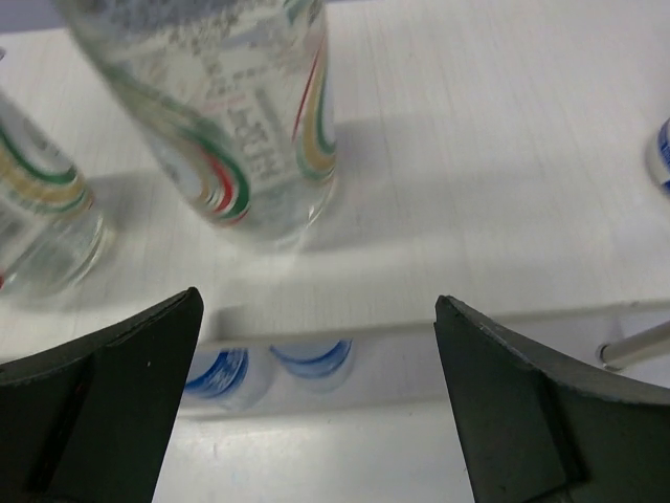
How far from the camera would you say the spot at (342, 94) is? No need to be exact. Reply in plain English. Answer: 21 cm, roughly.
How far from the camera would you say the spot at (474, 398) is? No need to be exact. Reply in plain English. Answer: 11 cm, roughly.
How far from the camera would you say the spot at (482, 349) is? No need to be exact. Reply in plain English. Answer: 10 cm, roughly.
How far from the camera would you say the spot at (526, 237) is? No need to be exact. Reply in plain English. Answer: 17 cm, roughly.
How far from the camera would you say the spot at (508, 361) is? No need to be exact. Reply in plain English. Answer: 9 cm, roughly.
